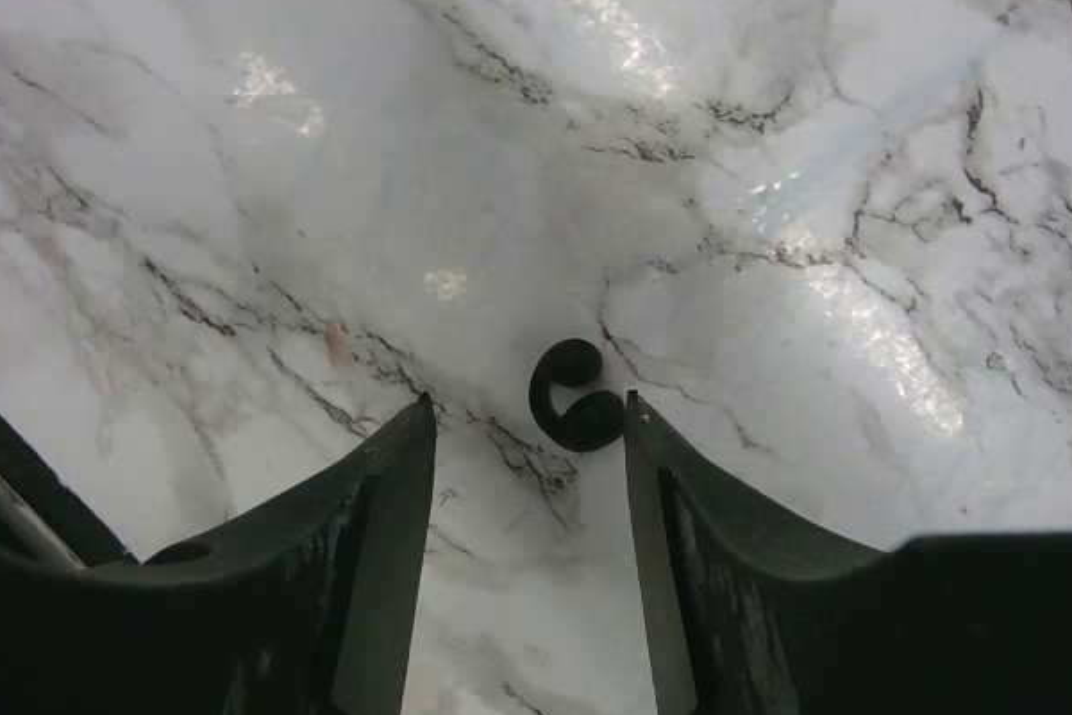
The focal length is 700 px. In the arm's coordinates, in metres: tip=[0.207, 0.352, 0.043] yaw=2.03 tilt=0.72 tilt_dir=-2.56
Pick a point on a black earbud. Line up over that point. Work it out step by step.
Black earbud: at (570, 363)
Going straight down, the gripper lands at: (544, 387)
Gap right in the image ≈ 0.006 m
Gap up in the image ≈ 0.006 m
Image right, in the arm's axes = (cos(yaw), sin(yaw)) = (cos(2.03), sin(2.03)) = (-0.443, 0.896)
Image up, in the arm's axes = (-sin(yaw), cos(yaw)) = (-0.896, -0.443)
Move = gap right · image right + gap up · image up = 0.006 · (-0.443, 0.896) + 0.006 · (-0.896, -0.443) = (-0.008, 0.003) m
New position = tip + move = (0.207, 0.352) + (-0.008, 0.003) = (0.199, 0.355) m
Distance to move = √((-0.008)² + 0.003²) = 0.009 m
Already lined up (within 0.02 m)? 0.009 < 0.02, so yes
